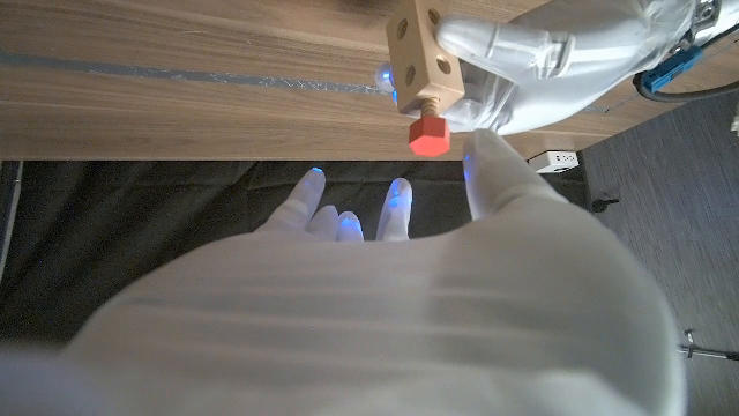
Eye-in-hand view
From where the camera stands, is the block at (422, 58) or the spot at (77, 251) closer?
(A) the block at (422, 58) (B) the spot at (77, 251)
A
what is distance of the spot at (144, 37) to the camera
(A) 185 millimeters (B) 614 millimeters (C) 276 millimeters (D) 412 millimeters
C
I want to know how far the spot at (527, 143) is from the camera.
(A) 775 millimeters (B) 1596 millimeters
A
Which lies at the greater depth: the spot at (144, 247) or the spot at (427, 89)?
(A) the spot at (144, 247) (B) the spot at (427, 89)
A
Is the spot at (103, 49) less than 130 millimeters from the camera?
(A) No (B) Yes
A
Estimate the camera's range to the spot at (371, 99).
(A) 1199 millimeters (B) 441 millimeters (C) 1977 millimeters (D) 727 millimeters
B
